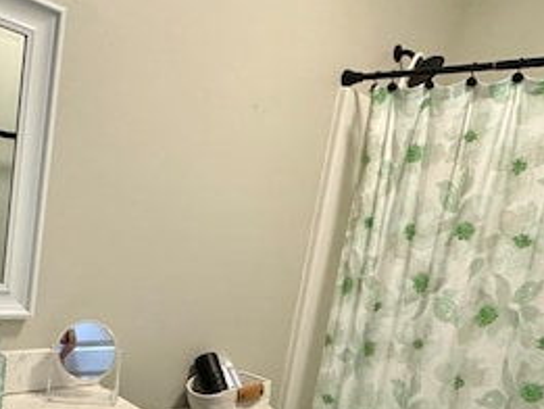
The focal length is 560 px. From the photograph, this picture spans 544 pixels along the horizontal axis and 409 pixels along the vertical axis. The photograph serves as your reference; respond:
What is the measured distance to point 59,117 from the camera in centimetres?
131

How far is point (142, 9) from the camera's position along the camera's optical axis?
1.47m

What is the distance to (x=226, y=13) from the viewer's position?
5.52 ft

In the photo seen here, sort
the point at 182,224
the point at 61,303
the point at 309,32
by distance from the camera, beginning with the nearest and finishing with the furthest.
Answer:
the point at 61,303 → the point at 182,224 → the point at 309,32

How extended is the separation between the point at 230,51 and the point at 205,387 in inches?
38.4

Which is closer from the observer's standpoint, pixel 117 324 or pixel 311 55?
pixel 117 324

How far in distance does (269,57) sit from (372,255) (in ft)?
2.43

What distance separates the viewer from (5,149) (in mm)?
1217

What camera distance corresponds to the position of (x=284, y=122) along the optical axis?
193 cm

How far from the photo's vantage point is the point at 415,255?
1.92 meters

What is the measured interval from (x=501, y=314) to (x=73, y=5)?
4.70ft

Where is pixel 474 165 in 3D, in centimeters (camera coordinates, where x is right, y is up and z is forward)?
(59, 9, 187)

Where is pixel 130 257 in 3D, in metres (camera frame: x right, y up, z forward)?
(-0.39, -0.15, 1.48)

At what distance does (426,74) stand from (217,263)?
895 mm

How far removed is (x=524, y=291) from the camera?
5.63 ft

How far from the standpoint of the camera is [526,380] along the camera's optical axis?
1665mm

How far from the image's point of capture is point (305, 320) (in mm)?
2101

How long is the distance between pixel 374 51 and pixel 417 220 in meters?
0.65

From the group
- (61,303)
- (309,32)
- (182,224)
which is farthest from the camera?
(309,32)

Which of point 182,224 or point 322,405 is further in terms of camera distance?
point 322,405

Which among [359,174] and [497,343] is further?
[359,174]

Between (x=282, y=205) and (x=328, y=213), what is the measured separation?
0.78 ft

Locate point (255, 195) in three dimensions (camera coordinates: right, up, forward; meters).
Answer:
(-0.07, 0.02, 1.86)
